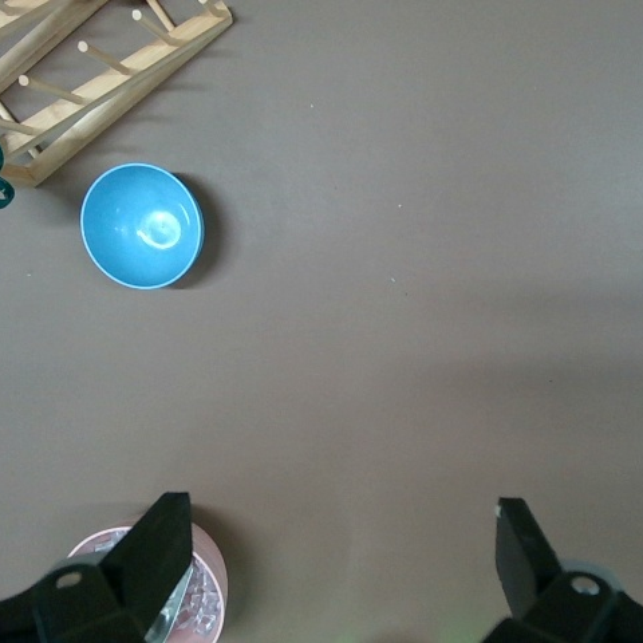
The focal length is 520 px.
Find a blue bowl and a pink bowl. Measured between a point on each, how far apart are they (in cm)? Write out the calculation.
Blue bowl: at (141, 225), depth ≈ 59.8 cm
Pink bowl: at (206, 590), depth ≈ 63.6 cm
Offset across the image ≈ 44.6 cm
Depth offset = 63.6 − 59.8 = 3.8 cm
Distance = √(offset across the image² + depth offset²) = √(44.6² + 3.8²) = 44.8 cm
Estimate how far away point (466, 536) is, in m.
0.67
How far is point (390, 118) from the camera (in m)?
0.58
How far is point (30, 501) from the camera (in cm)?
68.0
